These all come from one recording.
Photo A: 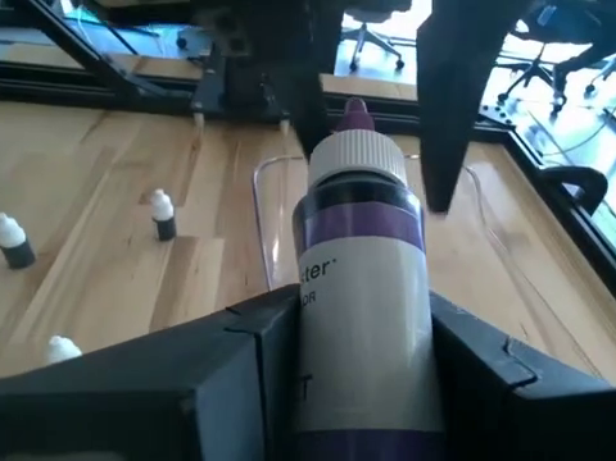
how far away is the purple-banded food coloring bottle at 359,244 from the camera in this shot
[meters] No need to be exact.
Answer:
0.09 m
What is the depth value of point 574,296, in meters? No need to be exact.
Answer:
0.37 m
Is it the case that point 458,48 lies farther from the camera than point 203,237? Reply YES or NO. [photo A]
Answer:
NO
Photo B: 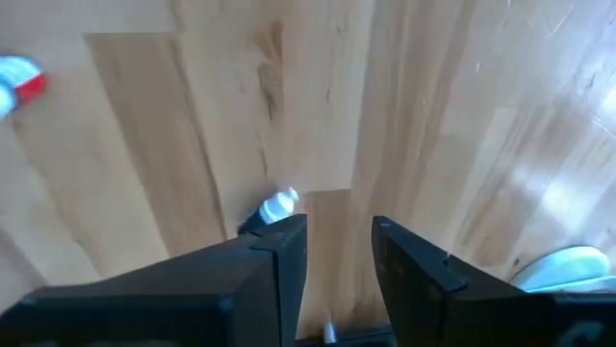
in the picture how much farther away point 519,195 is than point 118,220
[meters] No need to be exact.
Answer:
0.05 m
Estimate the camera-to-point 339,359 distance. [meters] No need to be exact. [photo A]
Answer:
0.08 m
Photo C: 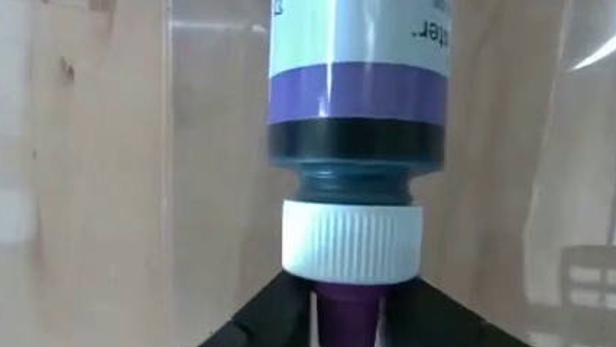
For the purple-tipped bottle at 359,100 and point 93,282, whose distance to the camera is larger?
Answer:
Point 93,282
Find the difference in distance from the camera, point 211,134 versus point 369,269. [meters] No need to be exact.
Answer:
0.03 m
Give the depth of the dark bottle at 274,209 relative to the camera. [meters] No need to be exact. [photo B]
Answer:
0.21 m
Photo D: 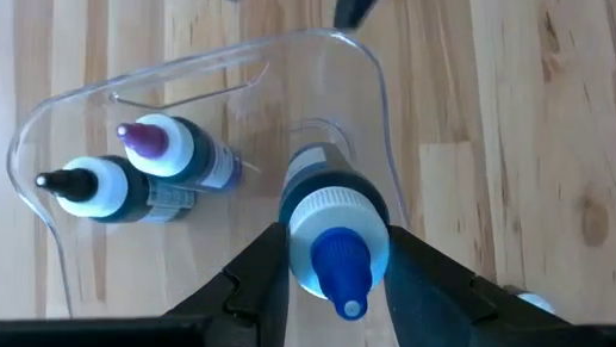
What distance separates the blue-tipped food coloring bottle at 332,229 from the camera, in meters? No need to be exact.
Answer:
0.10 m
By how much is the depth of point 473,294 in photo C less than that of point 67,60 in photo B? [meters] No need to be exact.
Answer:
0.03 m
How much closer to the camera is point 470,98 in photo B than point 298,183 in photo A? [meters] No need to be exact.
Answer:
0.27 m
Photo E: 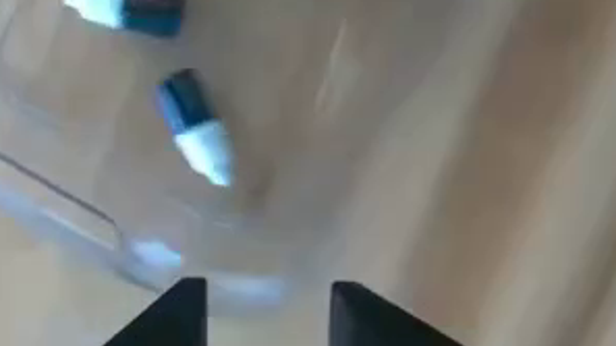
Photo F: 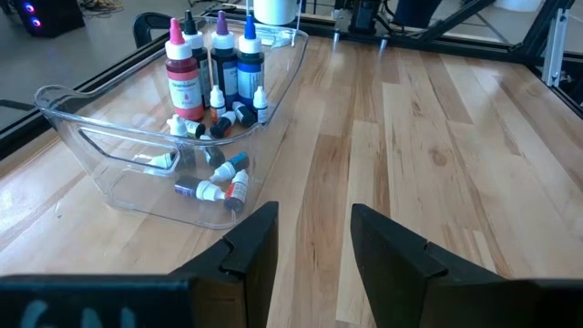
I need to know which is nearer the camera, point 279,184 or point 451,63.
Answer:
Point 279,184
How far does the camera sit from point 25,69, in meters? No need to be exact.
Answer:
2.40 m
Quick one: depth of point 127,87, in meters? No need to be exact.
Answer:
0.45 m
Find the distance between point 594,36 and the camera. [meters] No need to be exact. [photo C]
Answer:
0.12 m
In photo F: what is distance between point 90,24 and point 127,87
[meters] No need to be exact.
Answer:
3.88 m
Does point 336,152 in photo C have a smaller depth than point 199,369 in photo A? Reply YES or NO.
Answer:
NO
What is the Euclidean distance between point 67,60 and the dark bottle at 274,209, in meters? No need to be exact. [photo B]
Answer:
0.13 m
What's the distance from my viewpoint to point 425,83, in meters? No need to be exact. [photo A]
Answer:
0.14 m
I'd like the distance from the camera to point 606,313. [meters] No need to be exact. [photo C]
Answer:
0.12 m
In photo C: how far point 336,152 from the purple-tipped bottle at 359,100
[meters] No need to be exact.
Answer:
0.01 m
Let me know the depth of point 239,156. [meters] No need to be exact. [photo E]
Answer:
0.29 m
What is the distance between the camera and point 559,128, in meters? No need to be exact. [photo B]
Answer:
0.22 m
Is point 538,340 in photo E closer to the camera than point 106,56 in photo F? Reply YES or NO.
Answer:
YES
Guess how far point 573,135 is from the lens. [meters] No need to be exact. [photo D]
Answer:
0.26 m
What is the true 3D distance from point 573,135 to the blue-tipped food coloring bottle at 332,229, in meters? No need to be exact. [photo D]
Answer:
0.24 m
